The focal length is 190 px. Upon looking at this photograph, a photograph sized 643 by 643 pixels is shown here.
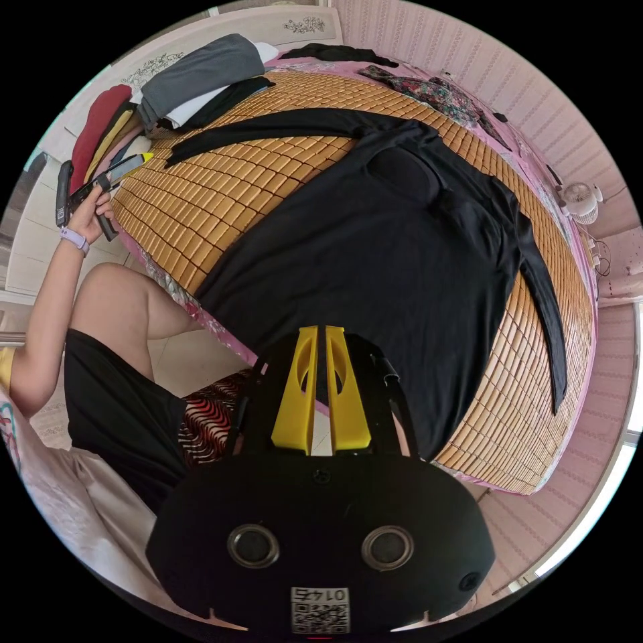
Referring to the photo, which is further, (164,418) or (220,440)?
(220,440)

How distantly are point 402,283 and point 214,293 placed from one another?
26.1cm

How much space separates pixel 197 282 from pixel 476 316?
17.09 inches

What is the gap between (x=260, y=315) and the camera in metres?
0.237

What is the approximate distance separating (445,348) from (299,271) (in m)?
0.234

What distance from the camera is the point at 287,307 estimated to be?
0.780ft

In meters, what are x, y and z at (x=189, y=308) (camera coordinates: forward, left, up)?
(0.268, 0.221, 0.030)

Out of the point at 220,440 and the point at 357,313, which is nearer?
the point at 357,313

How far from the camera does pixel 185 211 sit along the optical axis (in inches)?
9.75

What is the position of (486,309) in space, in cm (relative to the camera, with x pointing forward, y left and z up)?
(23.6, -26.8, 2.8)

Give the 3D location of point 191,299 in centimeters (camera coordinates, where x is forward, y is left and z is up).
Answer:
(25.3, 20.6, 4.3)

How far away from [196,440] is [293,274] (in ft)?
1.131

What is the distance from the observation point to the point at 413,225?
0.799ft

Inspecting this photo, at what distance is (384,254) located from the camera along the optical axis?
24.2 cm

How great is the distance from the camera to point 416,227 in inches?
9.58

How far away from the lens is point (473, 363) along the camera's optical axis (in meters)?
0.236

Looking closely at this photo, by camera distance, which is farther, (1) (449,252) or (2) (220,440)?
(2) (220,440)

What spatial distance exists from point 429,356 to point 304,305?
18.6 centimetres

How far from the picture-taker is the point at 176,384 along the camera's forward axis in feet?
2.559

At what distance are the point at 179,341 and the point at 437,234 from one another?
42.64 inches

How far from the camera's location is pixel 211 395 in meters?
0.411
